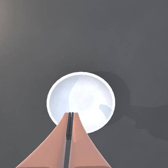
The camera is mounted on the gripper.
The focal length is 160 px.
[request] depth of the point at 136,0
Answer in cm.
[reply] 17.9 centimeters
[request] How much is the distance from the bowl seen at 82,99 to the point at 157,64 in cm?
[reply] 10.7 centimeters
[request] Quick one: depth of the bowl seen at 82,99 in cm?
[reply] 21.2 centimeters
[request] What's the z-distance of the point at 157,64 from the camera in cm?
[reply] 20.4 centimeters
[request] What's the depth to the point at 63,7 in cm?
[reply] 17.9 centimeters
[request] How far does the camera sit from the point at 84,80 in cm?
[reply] 20.1 centimeters
